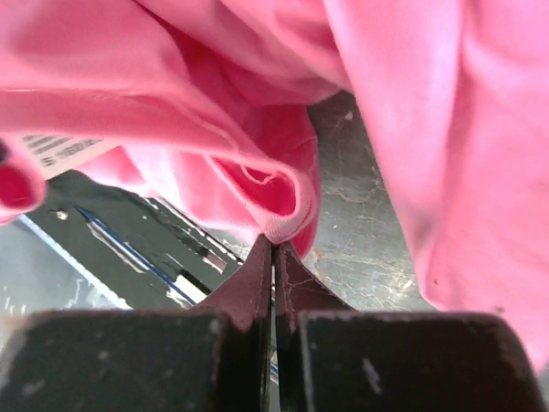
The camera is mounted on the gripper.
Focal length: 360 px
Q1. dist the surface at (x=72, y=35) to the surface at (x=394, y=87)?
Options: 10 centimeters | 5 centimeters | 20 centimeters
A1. 10 centimeters

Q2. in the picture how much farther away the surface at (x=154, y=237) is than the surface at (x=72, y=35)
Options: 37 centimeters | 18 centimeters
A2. 18 centimeters

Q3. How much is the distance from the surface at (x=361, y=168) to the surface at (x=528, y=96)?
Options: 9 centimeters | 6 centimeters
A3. 9 centimeters

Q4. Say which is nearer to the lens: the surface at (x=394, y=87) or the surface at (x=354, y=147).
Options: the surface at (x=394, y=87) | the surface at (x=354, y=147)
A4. the surface at (x=394, y=87)

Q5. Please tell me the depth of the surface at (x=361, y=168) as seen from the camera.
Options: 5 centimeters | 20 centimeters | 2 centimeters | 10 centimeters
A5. 20 centimeters

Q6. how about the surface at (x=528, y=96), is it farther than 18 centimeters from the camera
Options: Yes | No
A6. No

